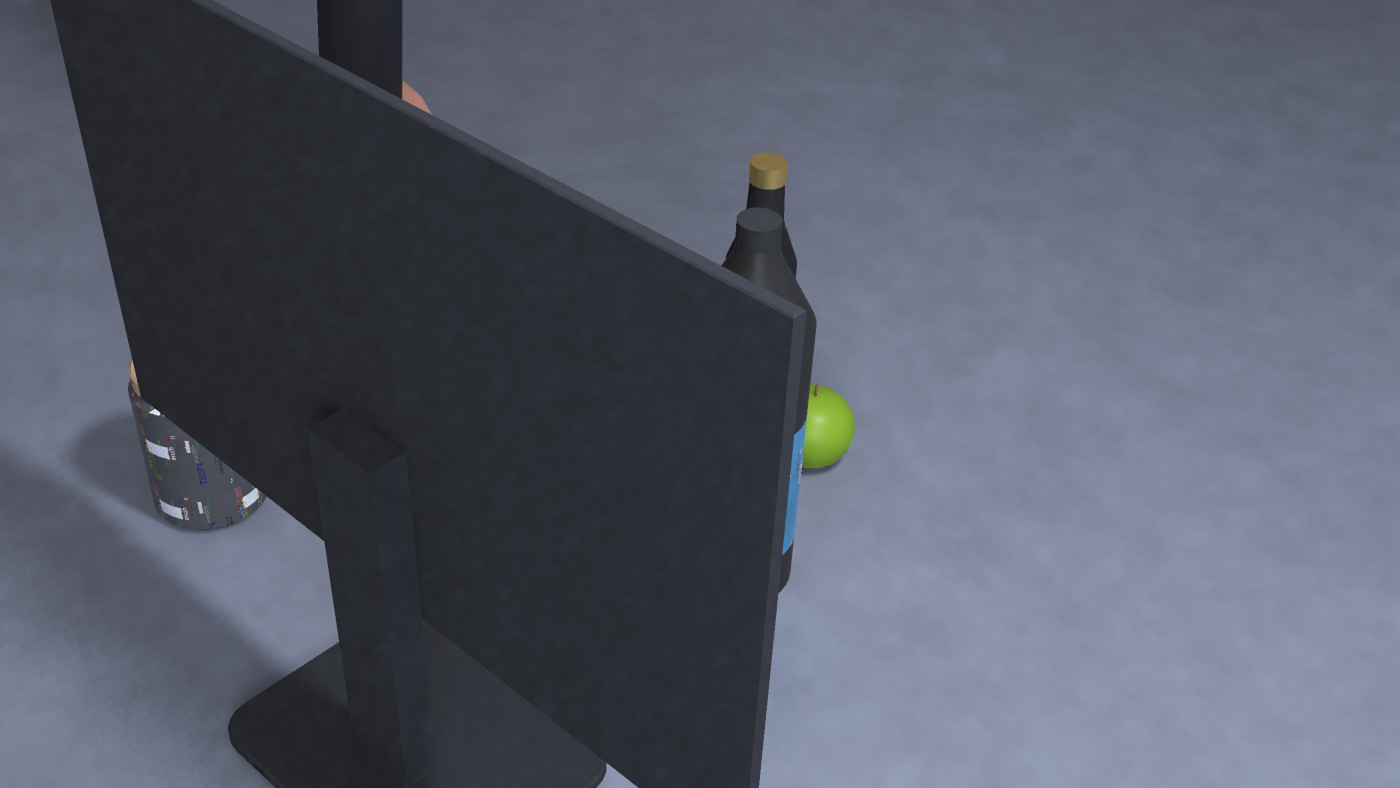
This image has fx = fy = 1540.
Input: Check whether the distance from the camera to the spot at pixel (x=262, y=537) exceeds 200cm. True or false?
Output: false
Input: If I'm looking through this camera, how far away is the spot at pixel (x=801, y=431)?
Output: That's 108.2cm.
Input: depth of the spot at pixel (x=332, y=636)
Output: It's 111.5cm away.
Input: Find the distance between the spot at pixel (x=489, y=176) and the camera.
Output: Somewhere near 68.3cm.
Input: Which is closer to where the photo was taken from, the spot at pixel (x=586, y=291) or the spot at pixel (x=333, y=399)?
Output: The nearer one is the spot at pixel (x=586, y=291).
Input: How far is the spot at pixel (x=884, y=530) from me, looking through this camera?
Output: Looks like 122.9cm.
